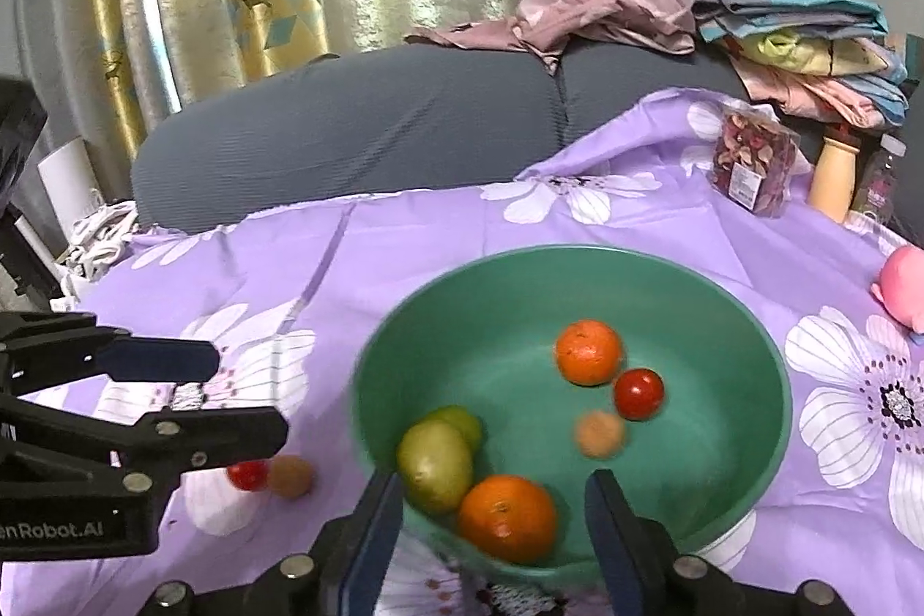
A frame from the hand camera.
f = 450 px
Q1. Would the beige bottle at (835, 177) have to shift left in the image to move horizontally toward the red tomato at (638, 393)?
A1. Yes

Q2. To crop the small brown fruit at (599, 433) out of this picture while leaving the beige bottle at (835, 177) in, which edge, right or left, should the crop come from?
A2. Left

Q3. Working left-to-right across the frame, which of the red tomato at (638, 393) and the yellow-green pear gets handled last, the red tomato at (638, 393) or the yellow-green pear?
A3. The red tomato

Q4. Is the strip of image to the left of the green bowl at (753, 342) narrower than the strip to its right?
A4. No

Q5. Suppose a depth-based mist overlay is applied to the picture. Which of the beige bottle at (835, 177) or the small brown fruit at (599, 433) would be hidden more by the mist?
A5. The beige bottle

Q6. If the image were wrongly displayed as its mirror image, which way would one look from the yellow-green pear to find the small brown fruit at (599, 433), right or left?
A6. Left

